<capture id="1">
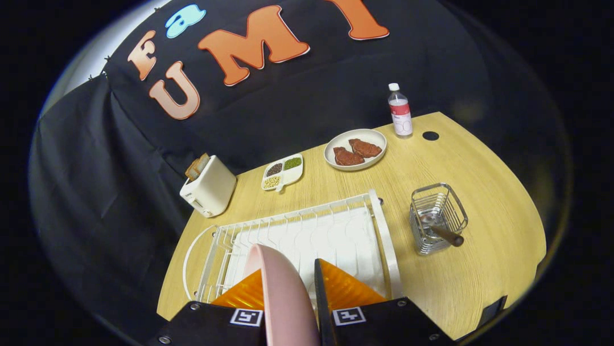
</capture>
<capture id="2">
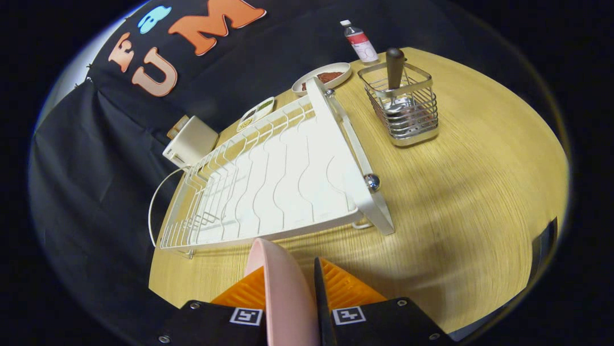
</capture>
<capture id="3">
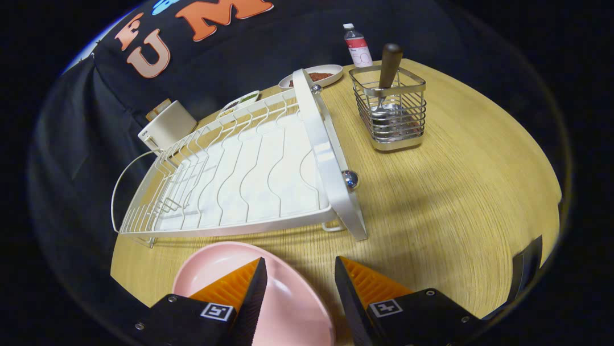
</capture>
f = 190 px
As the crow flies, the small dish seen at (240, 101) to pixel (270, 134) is 0.365 meters.
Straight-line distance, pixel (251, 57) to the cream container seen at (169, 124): 0.416 meters.
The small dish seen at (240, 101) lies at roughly 0.582 meters from the camera.
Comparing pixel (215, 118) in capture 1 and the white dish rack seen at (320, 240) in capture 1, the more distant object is pixel (215, 118) in capture 1.
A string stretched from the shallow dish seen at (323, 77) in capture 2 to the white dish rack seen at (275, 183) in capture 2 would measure 0.419 meters.
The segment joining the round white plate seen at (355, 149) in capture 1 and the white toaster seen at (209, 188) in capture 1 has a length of 0.492 meters.
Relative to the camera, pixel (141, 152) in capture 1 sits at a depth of 0.714 meters.
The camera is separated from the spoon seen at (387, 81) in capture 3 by 0.136 meters.
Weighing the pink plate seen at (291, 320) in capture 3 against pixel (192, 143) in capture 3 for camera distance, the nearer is the pink plate seen at (291, 320) in capture 3.
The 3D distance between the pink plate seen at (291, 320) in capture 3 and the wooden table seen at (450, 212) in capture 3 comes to 0.189 meters.
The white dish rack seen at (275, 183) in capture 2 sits 0.297 meters from the camera.
